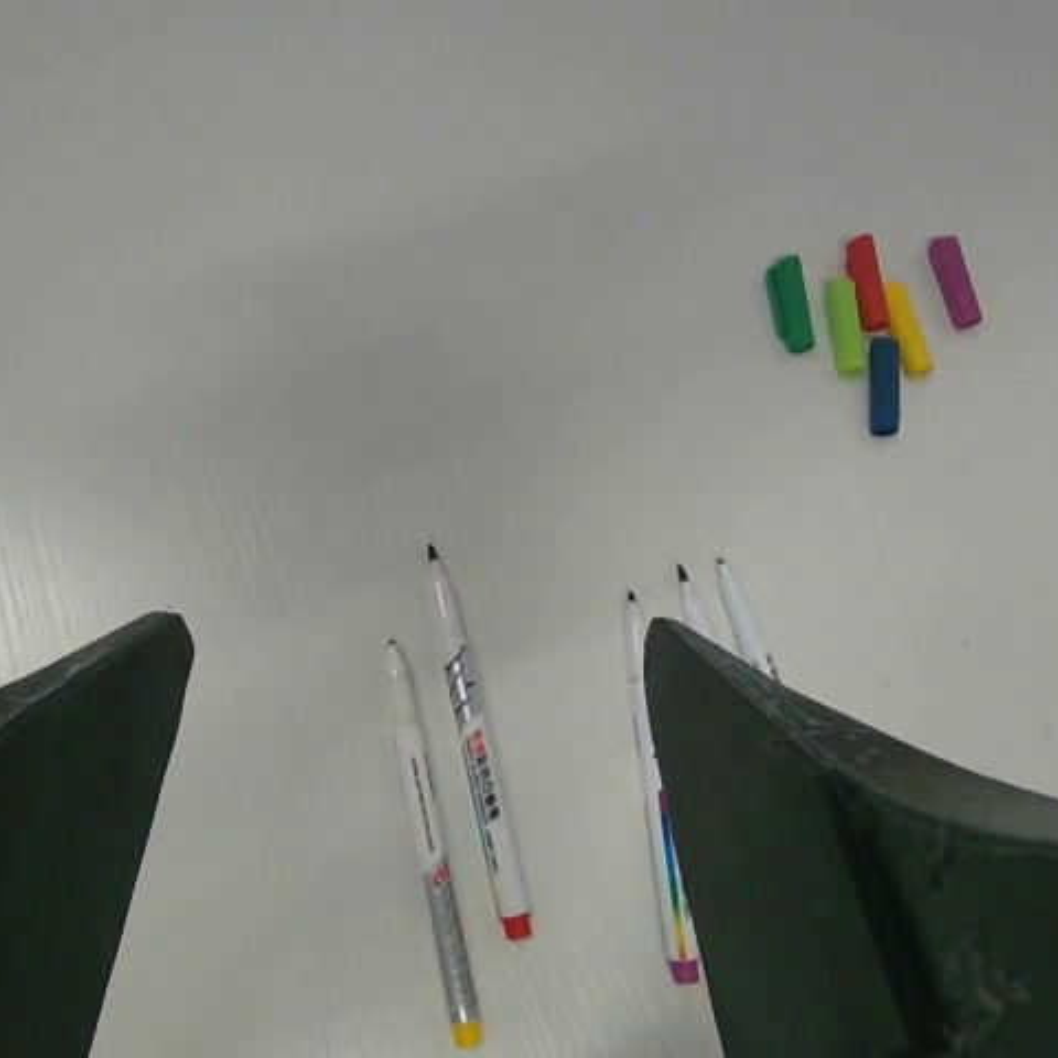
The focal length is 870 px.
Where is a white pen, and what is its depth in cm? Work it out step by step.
Position in the image: (461, 673)
Edge pixels: (435, 549), (519, 936)
Size in pixels = sqrt((519 - 435)^2 + (936 - 549)^2) = 396 px
Real size: about 13.3 cm
Distance = focal length * real size / size in pixels = 870 * 13.3 / 396 = 29.2 cm
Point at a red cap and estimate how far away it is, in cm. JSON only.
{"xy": [516, 926], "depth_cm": 28.0}
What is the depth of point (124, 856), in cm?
12.4
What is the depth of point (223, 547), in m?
0.301
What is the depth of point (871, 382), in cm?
36.1
